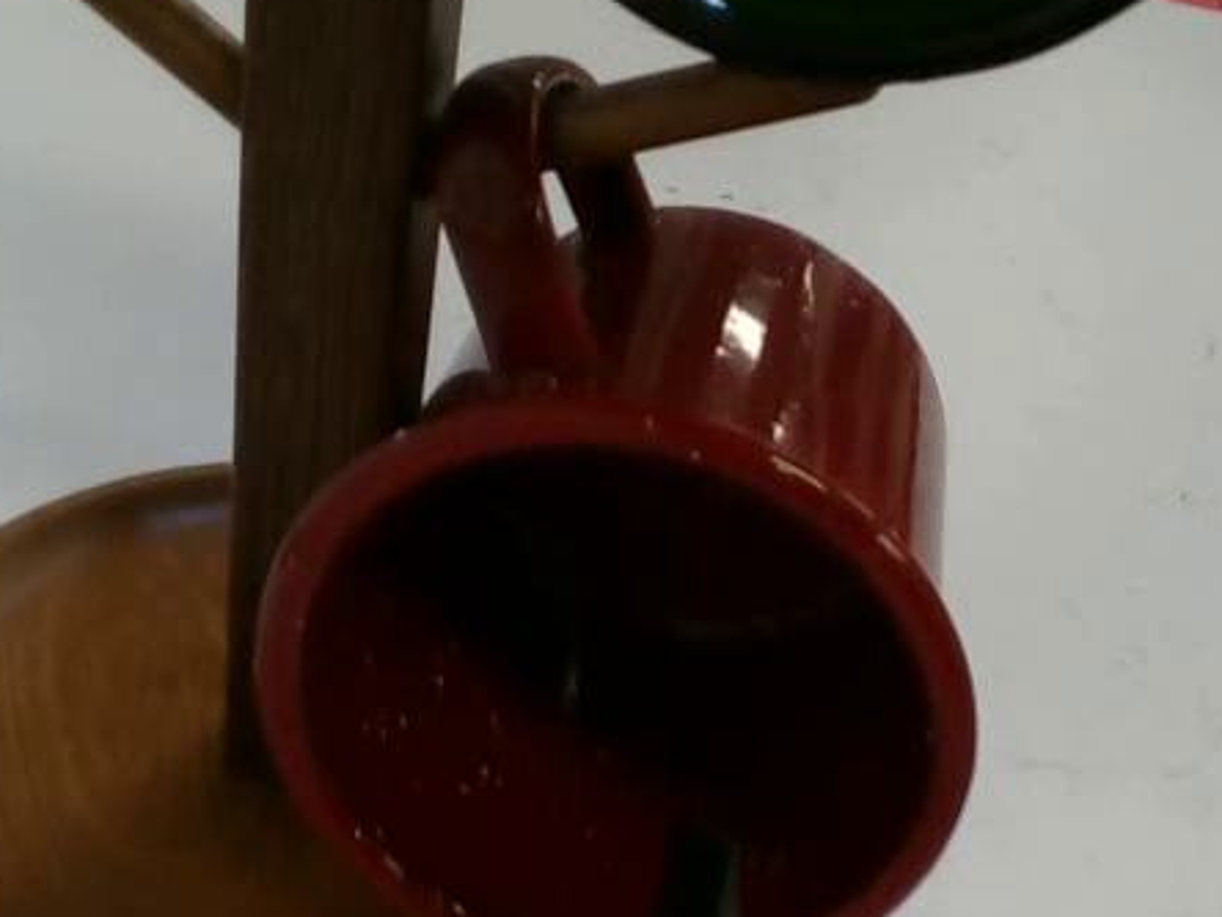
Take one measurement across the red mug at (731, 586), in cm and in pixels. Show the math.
Physical size ≈ 8.2 cm
Opposite edges: (374, 451), (971, 678)
Size in pixels = √((971 - 374)² + (678 - 451)²) = 639 px
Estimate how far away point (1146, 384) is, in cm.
51.2
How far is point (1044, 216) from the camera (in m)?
0.585
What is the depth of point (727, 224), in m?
0.266
